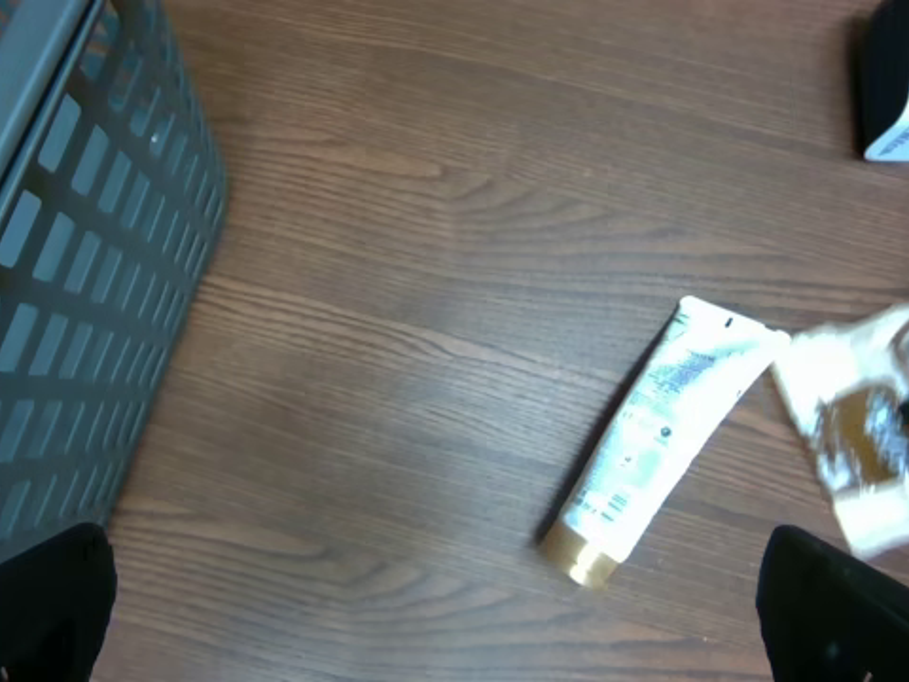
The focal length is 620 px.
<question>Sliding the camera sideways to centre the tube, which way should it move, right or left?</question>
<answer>right</answer>
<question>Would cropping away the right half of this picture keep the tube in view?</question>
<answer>no</answer>
